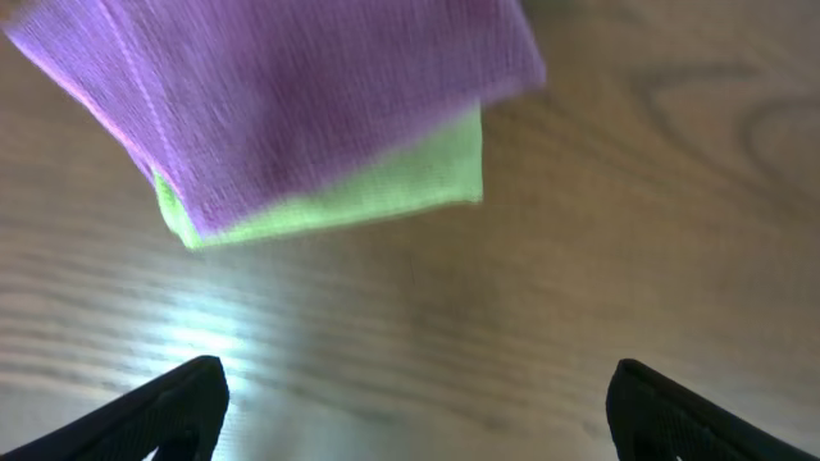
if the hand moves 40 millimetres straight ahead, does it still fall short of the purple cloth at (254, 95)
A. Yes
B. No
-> A
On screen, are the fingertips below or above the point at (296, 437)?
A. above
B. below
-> A
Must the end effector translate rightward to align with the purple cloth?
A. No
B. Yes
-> A
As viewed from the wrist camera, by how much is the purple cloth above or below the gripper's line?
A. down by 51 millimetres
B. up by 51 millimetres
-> B
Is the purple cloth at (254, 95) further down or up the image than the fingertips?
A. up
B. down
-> A
